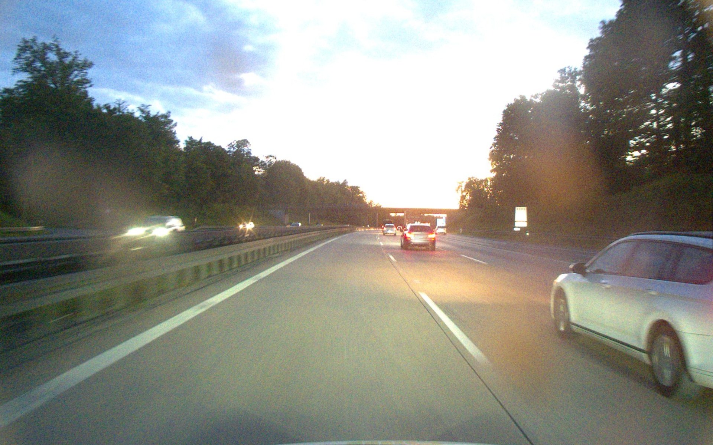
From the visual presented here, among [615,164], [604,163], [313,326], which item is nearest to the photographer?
[313,326]

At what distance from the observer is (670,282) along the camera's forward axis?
232 inches

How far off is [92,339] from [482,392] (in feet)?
16.4

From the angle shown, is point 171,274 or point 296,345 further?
point 171,274

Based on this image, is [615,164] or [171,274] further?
[615,164]

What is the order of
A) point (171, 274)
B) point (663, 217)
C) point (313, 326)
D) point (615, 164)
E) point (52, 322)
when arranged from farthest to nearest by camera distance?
point (615, 164) → point (663, 217) → point (171, 274) → point (52, 322) → point (313, 326)

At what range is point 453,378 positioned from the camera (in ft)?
19.0

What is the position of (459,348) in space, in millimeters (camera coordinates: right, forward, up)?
(1181, 7271, -1498)

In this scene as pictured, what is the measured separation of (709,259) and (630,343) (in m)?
1.42

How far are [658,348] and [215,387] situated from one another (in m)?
4.15

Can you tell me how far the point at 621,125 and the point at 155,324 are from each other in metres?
56.9

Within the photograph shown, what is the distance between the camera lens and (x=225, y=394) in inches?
207

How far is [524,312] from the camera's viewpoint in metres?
10.3

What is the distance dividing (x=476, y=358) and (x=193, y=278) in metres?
9.72

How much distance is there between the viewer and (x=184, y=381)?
18.5 feet

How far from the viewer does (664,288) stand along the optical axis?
5.66 meters

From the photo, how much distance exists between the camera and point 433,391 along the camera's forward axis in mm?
5389

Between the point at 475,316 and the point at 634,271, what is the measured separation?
156 inches

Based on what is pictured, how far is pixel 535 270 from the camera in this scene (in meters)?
19.7

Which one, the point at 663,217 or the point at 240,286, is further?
the point at 663,217

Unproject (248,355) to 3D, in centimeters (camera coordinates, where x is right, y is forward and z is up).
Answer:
(-129, 678, -147)

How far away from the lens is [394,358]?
6.68 m

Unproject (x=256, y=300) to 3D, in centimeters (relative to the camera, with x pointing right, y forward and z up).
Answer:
(-201, 1133, -147)
